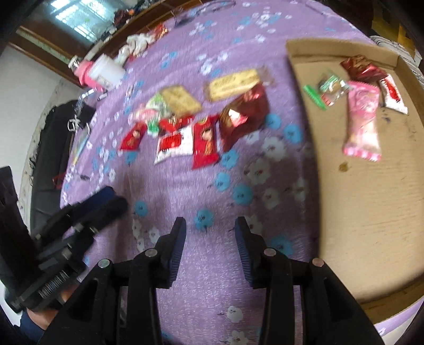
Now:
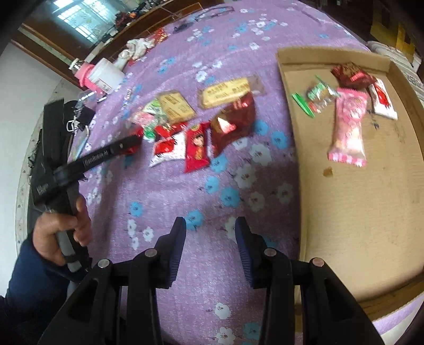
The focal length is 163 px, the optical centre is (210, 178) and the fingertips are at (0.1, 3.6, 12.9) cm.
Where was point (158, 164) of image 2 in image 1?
[164, 160]
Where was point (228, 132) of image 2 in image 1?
[238, 125]
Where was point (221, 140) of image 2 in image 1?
[231, 134]
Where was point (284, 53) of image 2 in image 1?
[293, 44]
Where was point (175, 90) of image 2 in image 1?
[179, 84]
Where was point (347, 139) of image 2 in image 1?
[361, 134]
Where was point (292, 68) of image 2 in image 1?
[301, 60]
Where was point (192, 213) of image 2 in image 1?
[202, 212]
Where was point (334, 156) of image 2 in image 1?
[349, 150]
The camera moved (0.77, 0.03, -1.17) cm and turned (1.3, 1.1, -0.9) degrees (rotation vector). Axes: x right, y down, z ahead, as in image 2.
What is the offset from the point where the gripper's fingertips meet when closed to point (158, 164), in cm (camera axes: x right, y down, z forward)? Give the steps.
Match in image 1: (164, 160)
Lens distortion: small
Without the rotation = (164, 160) rotated by (-1.3, -1.1, 0.9) degrees = (161, 163)
Disparity in x = 161 - 158 = 3 px, too small to triangulate
Depth: about 22.0 cm
Right of the camera: about -7.3 cm
Down from the camera: about -1.9 cm
Offset = (right, down, depth) - fingertips = (-7.3, -1.9, 22.0) - (0.1, 3.6, 12.9) = (-7.4, -5.5, 9.1) cm
Between the fingers? no
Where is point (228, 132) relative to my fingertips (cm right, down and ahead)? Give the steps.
Match in image 1: (238, 125)
Lens distortion: small
Without the rotation = (238, 125) rotated by (-1.3, -1.1, 0.9) degrees = (235, 130)
Disparity in x = 235 - 228 = 7 px, too small to triangulate
Depth: about 16.4 cm
Right of the camera: about 1.8 cm
Down from the camera: about -4.8 cm
Offset = (right, down, depth) - fingertips = (1.8, -4.8, 16.4) - (0.1, 3.6, 12.9) = (1.7, -8.4, 3.5) cm
Between the fingers? no
